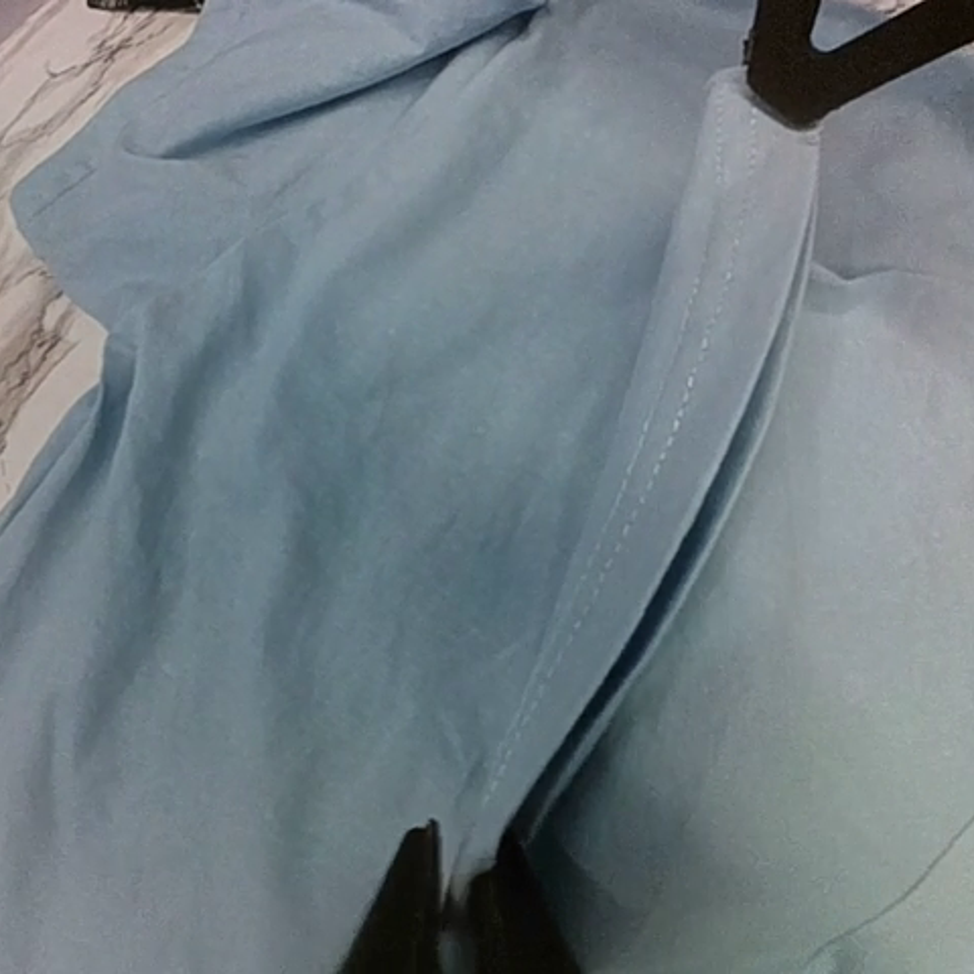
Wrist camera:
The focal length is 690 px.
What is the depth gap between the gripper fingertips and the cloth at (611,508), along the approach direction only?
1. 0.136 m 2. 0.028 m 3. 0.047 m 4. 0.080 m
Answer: 4. 0.080 m
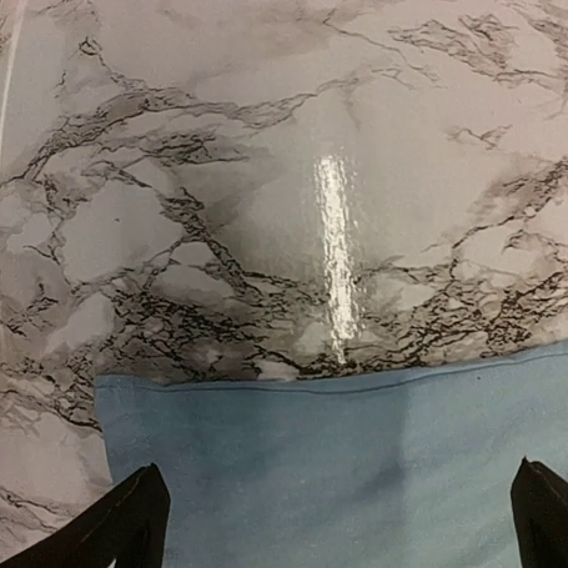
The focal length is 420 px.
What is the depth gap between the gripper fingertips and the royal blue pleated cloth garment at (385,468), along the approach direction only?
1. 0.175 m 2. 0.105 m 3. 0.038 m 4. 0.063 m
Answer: 4. 0.063 m
